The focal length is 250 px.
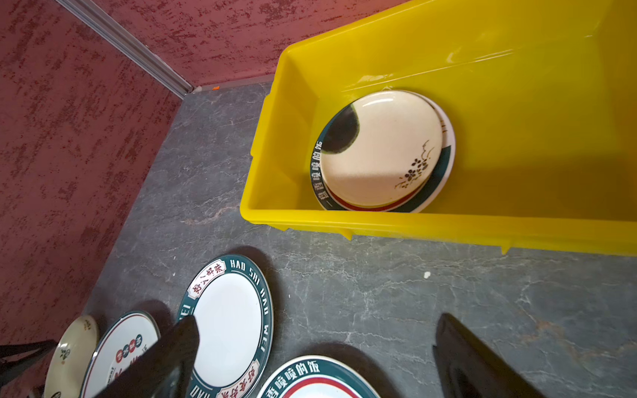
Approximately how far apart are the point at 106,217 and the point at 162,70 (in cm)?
37.9

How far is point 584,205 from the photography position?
0.23 m

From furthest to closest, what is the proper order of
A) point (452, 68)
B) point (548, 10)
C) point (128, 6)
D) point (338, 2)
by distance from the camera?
point (128, 6), point (338, 2), point (452, 68), point (548, 10)

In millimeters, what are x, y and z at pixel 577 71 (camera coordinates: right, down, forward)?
(269, -124, 263)

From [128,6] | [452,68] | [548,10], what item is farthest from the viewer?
[128,6]

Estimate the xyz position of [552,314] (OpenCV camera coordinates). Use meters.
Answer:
(0.198, 0.090, 0.220)

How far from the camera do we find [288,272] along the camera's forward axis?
1.140 feet

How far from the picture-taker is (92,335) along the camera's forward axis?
493mm

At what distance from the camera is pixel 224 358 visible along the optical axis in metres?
0.34

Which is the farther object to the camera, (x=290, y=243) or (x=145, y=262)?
(x=145, y=262)

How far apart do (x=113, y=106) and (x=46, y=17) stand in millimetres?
178

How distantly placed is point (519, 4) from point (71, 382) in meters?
0.87

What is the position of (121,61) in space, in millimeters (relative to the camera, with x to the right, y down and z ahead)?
(-479, -311, 587)

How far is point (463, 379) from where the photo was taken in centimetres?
8.1

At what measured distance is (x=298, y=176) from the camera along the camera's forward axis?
1.208 feet

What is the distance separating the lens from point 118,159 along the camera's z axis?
60.8 centimetres

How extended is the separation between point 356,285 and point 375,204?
92 mm

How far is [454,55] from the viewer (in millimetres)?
315

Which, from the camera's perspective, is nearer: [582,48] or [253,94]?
[582,48]

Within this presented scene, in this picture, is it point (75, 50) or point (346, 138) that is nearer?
point (346, 138)

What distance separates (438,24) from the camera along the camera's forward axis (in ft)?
0.94

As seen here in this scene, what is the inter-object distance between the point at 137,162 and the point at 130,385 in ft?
2.42

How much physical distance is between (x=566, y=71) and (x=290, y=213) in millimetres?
323
